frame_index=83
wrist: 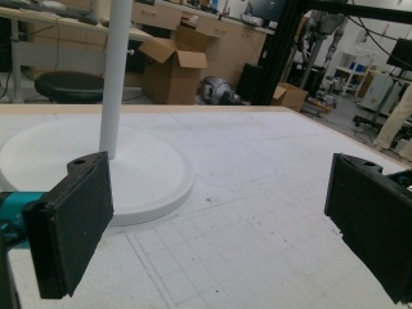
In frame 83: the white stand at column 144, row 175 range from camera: 31 cm
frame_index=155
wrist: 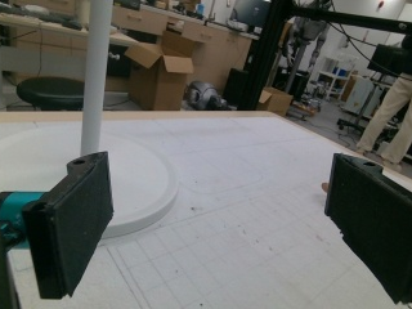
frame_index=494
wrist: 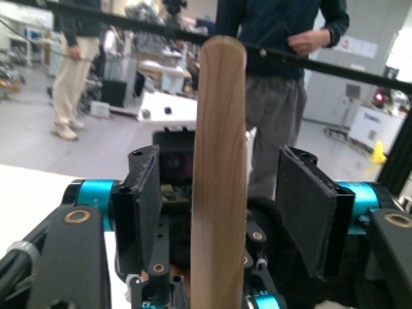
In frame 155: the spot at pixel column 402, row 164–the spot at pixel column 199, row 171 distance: 324 cm
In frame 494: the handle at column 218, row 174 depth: 8 cm
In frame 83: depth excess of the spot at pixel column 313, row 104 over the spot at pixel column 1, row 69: 159 cm
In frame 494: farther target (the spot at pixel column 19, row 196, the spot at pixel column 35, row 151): The spot at pixel column 35, row 151
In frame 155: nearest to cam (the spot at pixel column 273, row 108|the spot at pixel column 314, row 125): The spot at pixel column 273, row 108
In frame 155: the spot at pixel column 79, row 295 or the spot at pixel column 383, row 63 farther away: The spot at pixel column 383, row 63
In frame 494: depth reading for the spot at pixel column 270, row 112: 108 cm
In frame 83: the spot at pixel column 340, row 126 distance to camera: 328 cm
